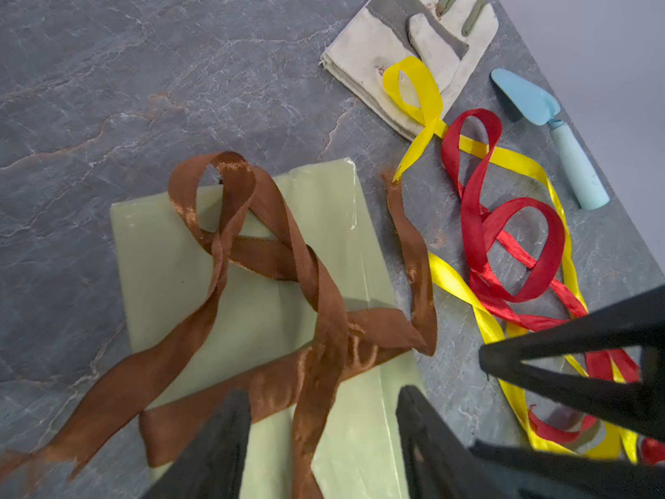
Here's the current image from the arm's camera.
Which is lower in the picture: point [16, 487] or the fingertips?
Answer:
point [16, 487]
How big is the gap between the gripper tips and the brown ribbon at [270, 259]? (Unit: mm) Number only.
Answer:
66
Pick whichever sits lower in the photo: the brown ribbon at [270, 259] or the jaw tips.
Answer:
the jaw tips
